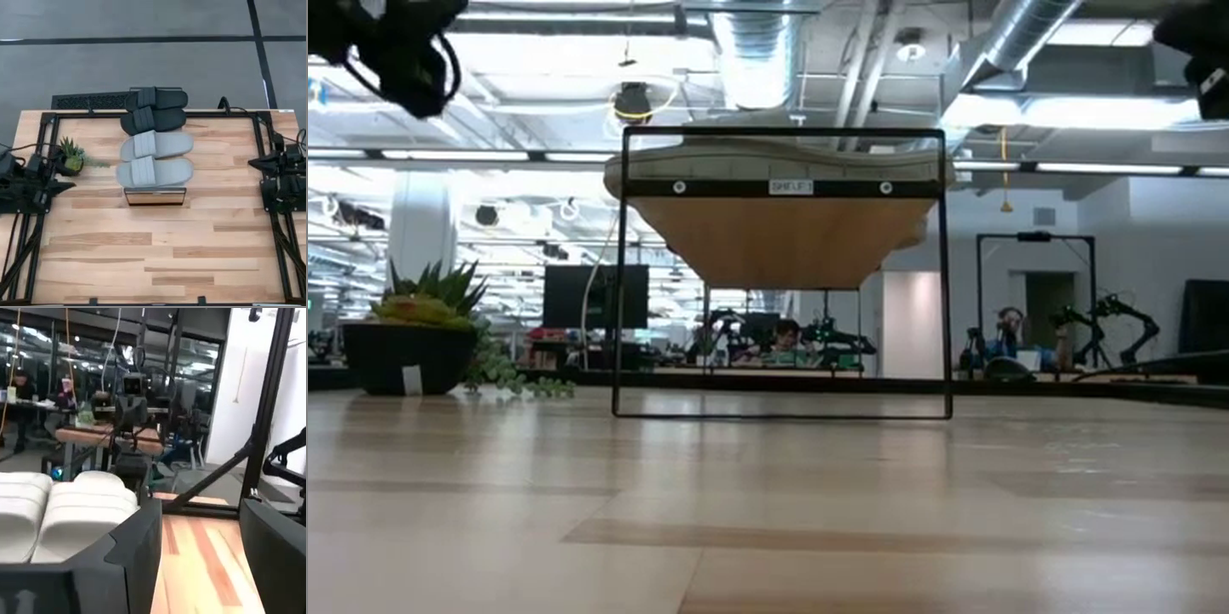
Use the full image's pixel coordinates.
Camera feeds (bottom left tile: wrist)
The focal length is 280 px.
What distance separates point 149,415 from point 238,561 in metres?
0.40

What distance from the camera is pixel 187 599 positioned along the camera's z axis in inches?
18.59

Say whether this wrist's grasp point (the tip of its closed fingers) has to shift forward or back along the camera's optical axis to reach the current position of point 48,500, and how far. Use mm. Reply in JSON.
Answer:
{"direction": "forward", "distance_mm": 205}

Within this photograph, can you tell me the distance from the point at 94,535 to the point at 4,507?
0.287ft

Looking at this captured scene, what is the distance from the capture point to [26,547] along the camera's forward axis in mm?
261

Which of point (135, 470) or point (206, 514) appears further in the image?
point (206, 514)

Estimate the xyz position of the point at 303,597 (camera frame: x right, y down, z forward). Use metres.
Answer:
(0.035, 0.031, 0.060)

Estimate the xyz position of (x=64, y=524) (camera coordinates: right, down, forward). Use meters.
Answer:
(-0.081, 0.058, 0.261)

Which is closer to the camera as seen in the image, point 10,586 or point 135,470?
point 10,586

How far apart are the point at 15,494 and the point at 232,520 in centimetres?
71.3

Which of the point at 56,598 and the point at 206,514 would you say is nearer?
the point at 56,598

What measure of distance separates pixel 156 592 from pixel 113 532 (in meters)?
0.46

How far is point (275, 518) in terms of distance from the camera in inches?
3.23

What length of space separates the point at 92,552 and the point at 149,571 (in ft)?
0.07

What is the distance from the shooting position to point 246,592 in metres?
0.51

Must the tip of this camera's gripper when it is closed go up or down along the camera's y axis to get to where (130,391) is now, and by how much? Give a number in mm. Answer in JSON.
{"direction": "up", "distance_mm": 189}

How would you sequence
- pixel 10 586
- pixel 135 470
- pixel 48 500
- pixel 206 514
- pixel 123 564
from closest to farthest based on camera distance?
pixel 10 586 → pixel 123 564 → pixel 48 500 → pixel 135 470 → pixel 206 514

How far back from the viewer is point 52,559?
0.848 feet

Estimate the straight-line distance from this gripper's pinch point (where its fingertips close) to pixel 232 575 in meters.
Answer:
0.53

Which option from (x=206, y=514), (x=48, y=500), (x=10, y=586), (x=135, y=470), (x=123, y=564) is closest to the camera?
(x=10, y=586)

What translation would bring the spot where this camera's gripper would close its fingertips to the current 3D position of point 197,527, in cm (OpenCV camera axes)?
(11.0, 17.3, 67.9)

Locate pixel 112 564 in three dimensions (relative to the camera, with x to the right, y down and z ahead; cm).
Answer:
(-0.8, 2.2, 5.8)

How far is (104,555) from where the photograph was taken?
63 millimetres

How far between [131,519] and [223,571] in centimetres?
55.9

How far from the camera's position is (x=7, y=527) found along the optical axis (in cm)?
26.1

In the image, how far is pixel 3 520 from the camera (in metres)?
0.26

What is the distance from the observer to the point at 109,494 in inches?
12.59
